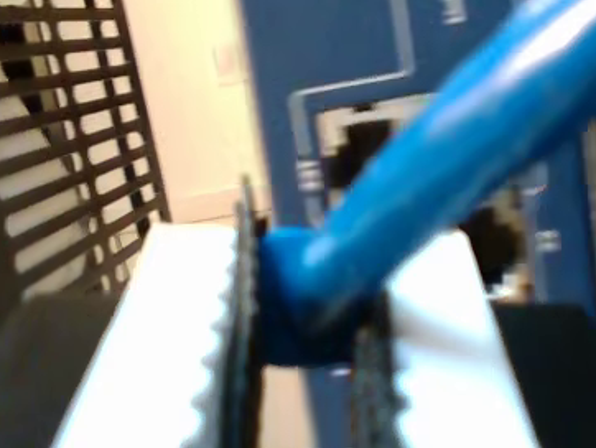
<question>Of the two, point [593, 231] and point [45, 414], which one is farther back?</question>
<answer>Point [593, 231].</answer>
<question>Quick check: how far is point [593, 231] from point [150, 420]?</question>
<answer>8.0cm.</answer>
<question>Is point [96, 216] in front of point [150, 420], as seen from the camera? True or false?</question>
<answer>False.</answer>
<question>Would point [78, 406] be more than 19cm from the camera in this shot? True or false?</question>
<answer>False.</answer>
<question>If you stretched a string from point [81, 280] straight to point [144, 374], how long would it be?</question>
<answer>38.1cm.</answer>
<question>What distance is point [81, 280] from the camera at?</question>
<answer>45.1cm.</answer>
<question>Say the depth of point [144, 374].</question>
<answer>8.0cm.</answer>
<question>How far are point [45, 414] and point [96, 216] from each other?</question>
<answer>40.9cm.</answer>
